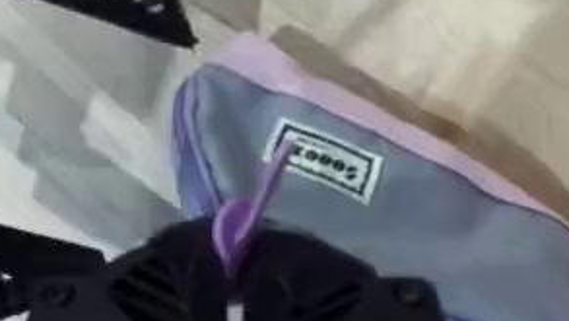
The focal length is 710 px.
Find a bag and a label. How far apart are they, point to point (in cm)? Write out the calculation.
Bag: at (544, 304), depth ~ 23.3 cm
Label: at (329, 160), depth ~ 24.7 cm
Difference across the image ~ 8.4 cm
Depth difference = 24.7 - 23.3 = 1.4 cm
Distance = sqrt(difference across the image**2 + depth difference**2) = sqrt(8.4**2 + 1.4**2) = 8.5 cm
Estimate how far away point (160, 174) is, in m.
0.363
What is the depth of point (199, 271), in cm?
15.9
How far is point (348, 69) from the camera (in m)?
0.316
